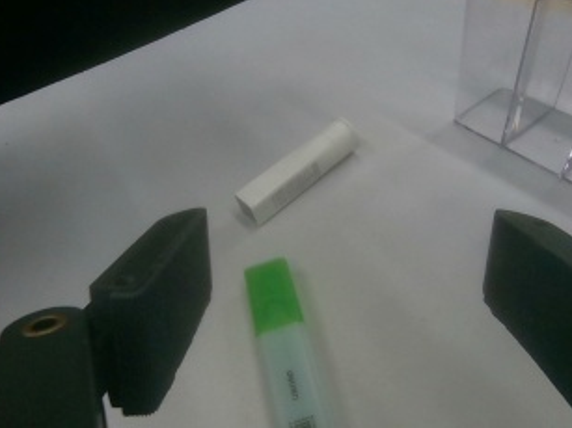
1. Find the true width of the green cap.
Close to 2.2 centimeters.
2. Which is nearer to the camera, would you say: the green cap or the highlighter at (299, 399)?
The highlighter, I think.
